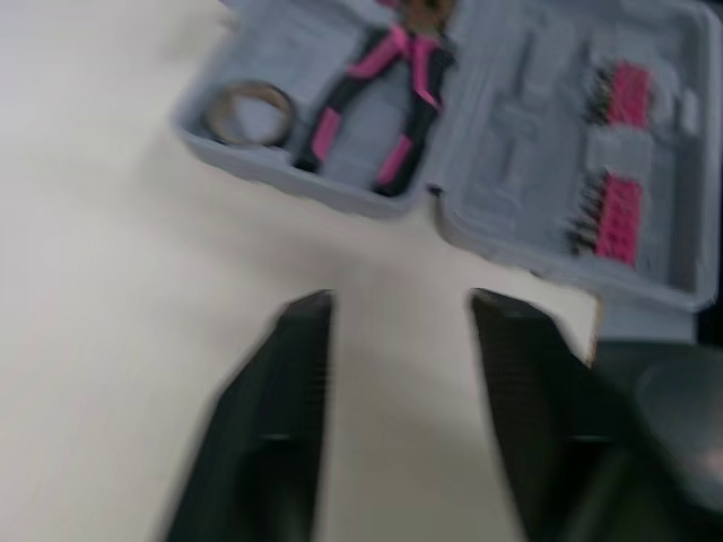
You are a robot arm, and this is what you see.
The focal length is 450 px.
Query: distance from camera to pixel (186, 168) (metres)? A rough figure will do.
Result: 0.21
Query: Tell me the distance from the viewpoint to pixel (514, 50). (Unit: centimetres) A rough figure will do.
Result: 24
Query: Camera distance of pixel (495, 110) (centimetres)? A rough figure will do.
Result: 23
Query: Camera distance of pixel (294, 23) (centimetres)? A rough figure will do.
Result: 25
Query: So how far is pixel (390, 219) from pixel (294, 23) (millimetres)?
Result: 136
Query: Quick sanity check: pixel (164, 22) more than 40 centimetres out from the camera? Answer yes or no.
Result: no
